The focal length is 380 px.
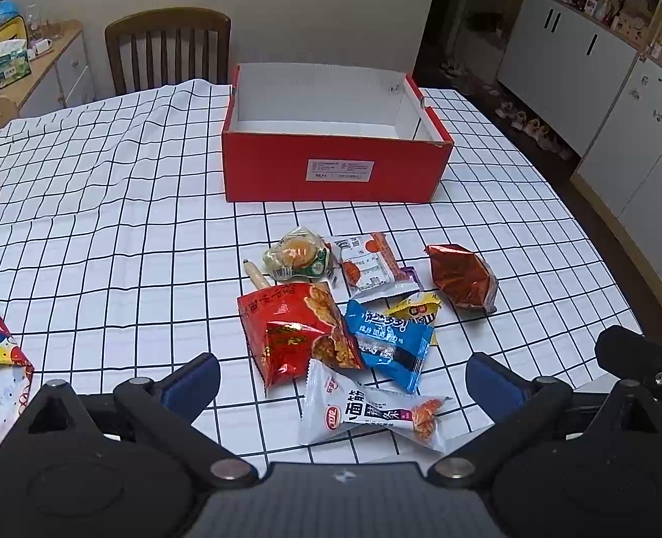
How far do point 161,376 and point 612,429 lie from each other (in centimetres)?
35.3

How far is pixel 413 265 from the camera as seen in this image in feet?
1.477

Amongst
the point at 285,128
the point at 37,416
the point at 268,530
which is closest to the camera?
the point at 268,530

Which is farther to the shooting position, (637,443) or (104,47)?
(104,47)

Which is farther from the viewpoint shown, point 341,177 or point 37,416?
point 341,177

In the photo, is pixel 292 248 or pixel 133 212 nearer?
pixel 292 248

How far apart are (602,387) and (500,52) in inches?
108.22

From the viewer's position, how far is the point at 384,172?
46.6 centimetres

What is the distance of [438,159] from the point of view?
45.5 centimetres

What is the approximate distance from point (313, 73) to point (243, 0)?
815mm

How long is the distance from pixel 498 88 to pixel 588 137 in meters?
0.899

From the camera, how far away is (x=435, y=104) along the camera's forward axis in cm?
73.1

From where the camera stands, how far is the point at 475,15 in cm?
248.1

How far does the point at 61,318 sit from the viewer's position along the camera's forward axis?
342 mm

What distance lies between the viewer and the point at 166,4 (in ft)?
3.119

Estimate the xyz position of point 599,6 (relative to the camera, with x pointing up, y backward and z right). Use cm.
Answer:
(172.2, -157.7, 174.6)

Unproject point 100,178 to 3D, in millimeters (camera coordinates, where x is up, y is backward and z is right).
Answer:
(130, -475, -338)

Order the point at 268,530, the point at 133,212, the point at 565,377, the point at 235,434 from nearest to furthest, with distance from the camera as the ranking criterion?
the point at 268,530 → the point at 235,434 → the point at 565,377 → the point at 133,212

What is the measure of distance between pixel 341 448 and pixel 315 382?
66 mm

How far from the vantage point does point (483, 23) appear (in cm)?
244.0

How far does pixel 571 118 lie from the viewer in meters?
1.877

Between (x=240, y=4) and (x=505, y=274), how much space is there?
1.196m

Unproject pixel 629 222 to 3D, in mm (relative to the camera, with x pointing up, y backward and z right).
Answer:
(251, -1625, 1637)
